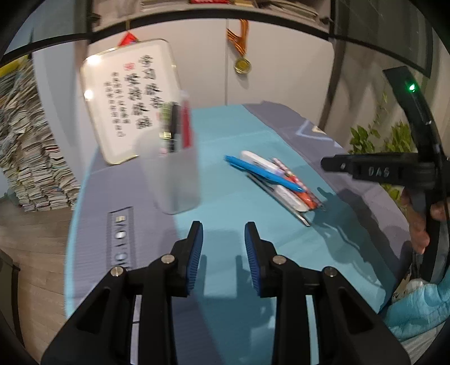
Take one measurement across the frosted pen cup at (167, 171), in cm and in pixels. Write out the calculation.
Physical size ≈ 6.2 cm
Edges: (143, 174), (198, 169)
Size in the image = √((198 − 143)² + (174 − 169)²) = 55 px
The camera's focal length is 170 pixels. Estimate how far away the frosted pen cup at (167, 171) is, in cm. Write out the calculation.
Depth = focal length × physical size ÷ size in the image = 170 × 6.2 ÷ 55 = 19.2 cm
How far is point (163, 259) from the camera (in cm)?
7.6
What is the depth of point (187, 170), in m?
0.182
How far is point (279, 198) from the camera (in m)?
0.234
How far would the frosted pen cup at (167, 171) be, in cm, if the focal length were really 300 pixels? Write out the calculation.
Depth = focal length × physical size ÷ size in the image = 300 × 6.2 ÷ 55 = 33.8 cm
